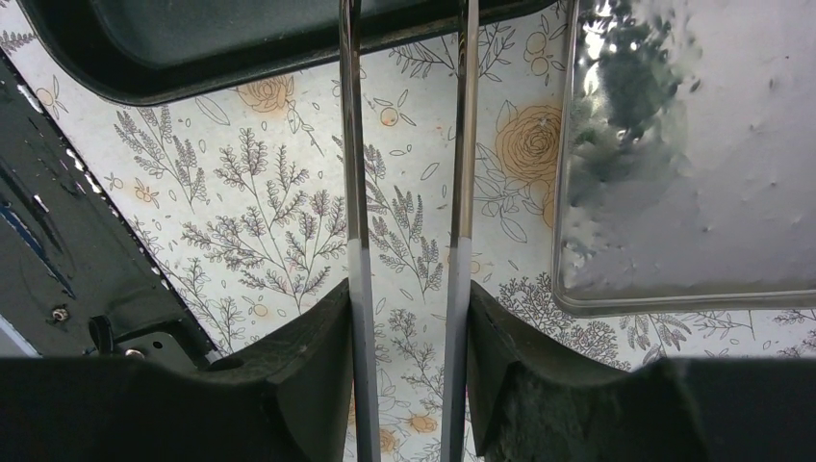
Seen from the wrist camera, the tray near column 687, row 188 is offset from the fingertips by 146 millimetres to the right.
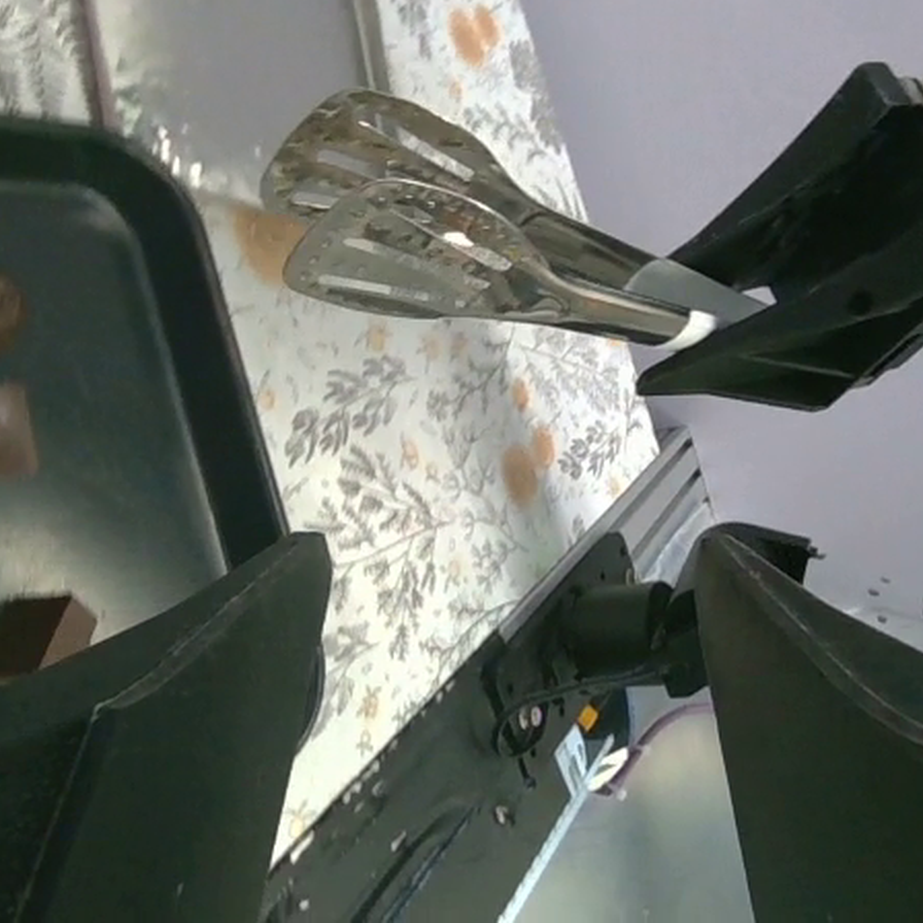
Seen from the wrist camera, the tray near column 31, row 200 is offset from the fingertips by 171 millimetres to the left.
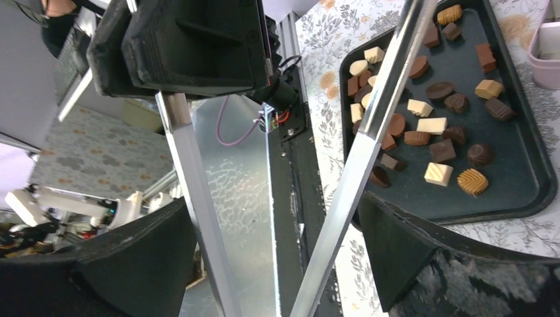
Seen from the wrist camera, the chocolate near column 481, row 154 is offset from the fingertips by 239 millimetres to the right.
